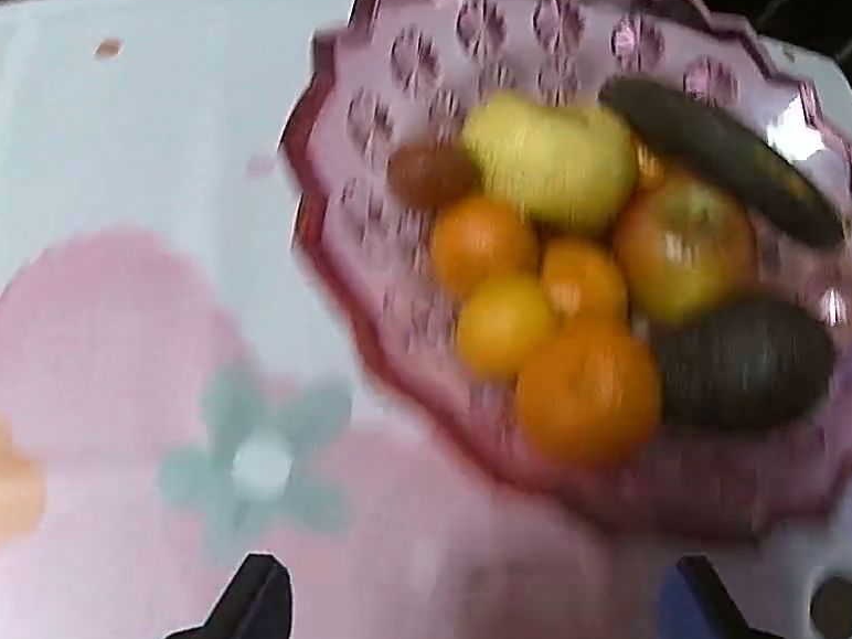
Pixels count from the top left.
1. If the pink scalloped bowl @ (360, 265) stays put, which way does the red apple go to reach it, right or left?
left
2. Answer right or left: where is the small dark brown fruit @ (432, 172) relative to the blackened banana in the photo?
left
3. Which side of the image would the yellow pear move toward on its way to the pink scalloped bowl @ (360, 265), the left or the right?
left
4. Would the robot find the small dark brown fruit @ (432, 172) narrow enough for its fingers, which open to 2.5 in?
yep
